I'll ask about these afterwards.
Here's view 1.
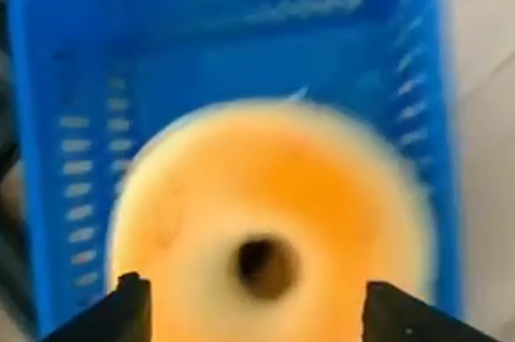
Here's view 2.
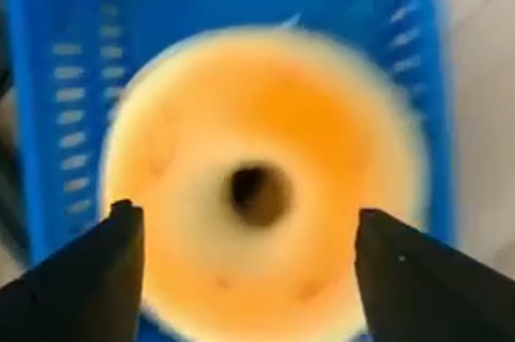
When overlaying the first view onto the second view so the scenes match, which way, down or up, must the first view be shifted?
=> up
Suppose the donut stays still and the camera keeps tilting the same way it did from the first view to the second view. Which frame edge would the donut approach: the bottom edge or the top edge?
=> the top edge
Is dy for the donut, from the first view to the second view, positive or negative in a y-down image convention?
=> negative
